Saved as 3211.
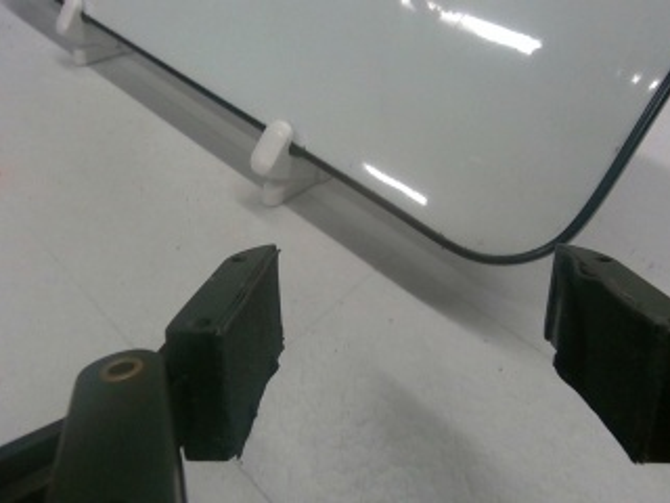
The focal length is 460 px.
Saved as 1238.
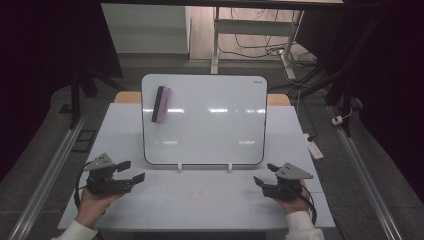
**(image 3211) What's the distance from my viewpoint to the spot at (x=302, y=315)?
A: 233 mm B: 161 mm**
B

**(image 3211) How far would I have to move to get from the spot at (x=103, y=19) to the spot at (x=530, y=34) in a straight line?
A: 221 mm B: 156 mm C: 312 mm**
A

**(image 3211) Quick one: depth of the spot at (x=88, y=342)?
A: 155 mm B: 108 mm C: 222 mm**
A

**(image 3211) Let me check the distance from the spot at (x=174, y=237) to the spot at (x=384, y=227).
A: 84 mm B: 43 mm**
A

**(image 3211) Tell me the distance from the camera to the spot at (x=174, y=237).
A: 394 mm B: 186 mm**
B

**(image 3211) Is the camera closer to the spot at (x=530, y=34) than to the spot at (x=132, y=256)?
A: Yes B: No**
A

